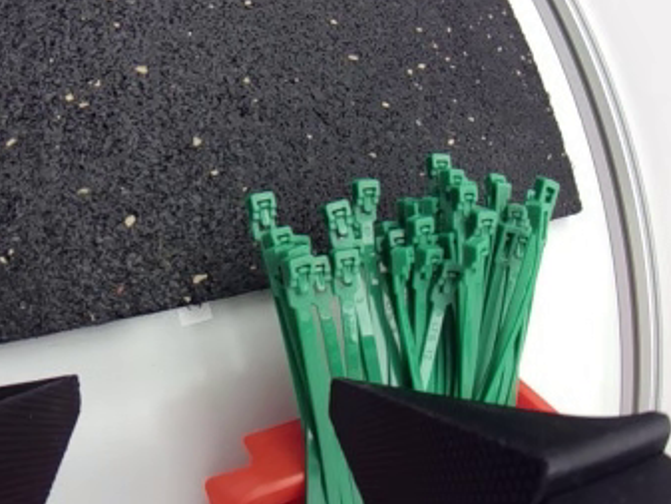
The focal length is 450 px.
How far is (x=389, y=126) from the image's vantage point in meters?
0.244

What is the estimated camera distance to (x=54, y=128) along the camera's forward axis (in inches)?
6.29

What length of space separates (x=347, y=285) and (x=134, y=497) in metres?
0.139

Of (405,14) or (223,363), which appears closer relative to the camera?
(223,363)

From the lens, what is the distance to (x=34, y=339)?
6.05 inches

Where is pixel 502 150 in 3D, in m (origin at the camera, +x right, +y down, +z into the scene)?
(0.117, -0.068, 0.291)

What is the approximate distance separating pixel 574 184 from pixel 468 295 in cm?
24.8

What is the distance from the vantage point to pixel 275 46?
216mm

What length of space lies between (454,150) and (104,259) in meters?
0.206

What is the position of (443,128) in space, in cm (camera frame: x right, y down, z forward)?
(6.8, -7.4, 26.4)

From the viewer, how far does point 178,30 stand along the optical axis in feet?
0.629

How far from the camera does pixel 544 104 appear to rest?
1.084 ft

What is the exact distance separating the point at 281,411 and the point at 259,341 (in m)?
0.037

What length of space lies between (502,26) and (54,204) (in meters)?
0.346

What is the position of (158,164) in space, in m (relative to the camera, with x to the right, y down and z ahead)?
(-0.074, -0.038, 0.181)

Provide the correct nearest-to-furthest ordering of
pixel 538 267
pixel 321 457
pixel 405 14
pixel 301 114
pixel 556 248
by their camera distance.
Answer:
pixel 321 457, pixel 538 267, pixel 301 114, pixel 405 14, pixel 556 248

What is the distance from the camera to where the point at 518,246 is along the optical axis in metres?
0.159

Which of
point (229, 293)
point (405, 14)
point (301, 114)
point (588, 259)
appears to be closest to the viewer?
point (229, 293)

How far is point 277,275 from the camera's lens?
137 mm

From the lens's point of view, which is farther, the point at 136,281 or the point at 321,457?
the point at 136,281

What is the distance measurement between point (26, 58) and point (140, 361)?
149 mm

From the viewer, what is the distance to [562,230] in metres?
0.339

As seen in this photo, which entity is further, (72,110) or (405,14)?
(405,14)
